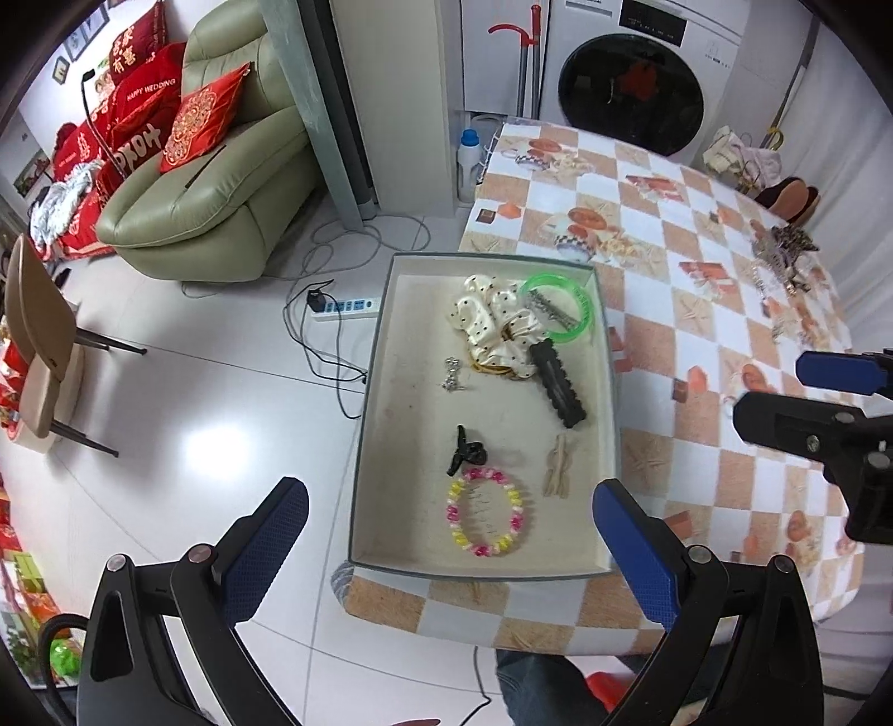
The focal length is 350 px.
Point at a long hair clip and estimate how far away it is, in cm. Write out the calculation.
Pixel: (557, 387)
Edge pixels: (537, 343), (576, 424)
Span in pixels = √((576 - 537)² + (424 - 343)²) = 90 px
Actual span ≈ 8.0 cm
Depth = focal length × actual span / span in pixels = 350 × 8.0 / 90 = 31.1 cm
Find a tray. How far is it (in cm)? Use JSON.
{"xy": [608, 358], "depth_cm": 28.7}
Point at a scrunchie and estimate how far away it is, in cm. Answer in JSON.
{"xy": [489, 323], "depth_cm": 27.1}
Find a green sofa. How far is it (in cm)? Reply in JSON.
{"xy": [213, 191], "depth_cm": 56.9}
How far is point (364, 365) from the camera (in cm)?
94.6
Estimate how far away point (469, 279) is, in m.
0.306
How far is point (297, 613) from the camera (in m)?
0.708
